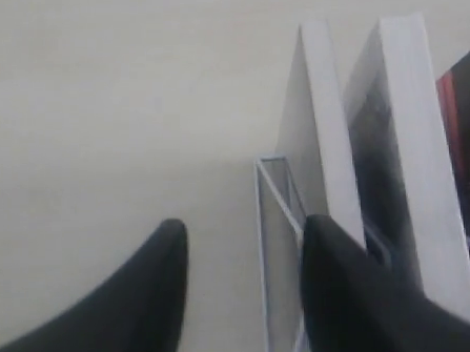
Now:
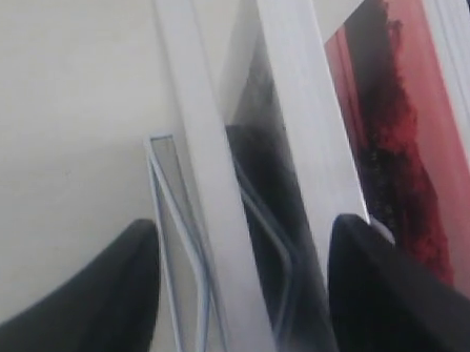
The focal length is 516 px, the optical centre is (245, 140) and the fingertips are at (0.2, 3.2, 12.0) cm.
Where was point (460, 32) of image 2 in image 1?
out of view
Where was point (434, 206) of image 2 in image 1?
out of view
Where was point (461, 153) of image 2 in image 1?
out of view
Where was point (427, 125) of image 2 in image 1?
out of view
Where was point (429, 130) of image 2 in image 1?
out of view
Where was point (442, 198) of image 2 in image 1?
out of view
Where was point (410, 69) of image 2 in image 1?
out of view
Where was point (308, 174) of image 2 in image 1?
[415, 188]
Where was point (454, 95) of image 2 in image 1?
out of view
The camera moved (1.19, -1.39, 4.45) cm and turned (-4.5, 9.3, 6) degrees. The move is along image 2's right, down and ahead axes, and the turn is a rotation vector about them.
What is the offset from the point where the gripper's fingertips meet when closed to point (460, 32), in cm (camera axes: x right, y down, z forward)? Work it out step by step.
Match in image 1: out of view, so can't triangulate
Depth ~ 17.0 cm
Right of the camera = (x - centre x) * depth / focal length = (460 - 245) * 17.0 / 516 = 7.1 cm
Down from the camera = (y - centre y) * depth / focal length = (32 - 140) * 17.0 / 516 = -3.6 cm
From the fingertips = (right, down, depth) - fingertips = (7.1, -3.6, 17.0) - (0.2, 3.2, 12.0) = (6.9, -6.8, 5.0) cm
If I closed now, would that point be between the fingertips? no
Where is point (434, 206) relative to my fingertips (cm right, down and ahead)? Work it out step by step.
Match in image 1: out of view, so can't triangulate
Depth ~ 18.4 cm
Right of the camera = (x - centre x) * depth / focal length = (434 - 245) * 18.4 / 516 = 6.7 cm
Down from the camera = (y - centre y) * depth / focal length = (206 - 140) * 18.4 / 516 = 2.4 cm
From the fingertips = (right, down, depth) - fingertips = (6.7, 2.4, 18.4) - (0.2, 3.2, 12.0) = (6.5, -0.8, 6.4) cm
If I closed now, would that point be between the fingertips? no
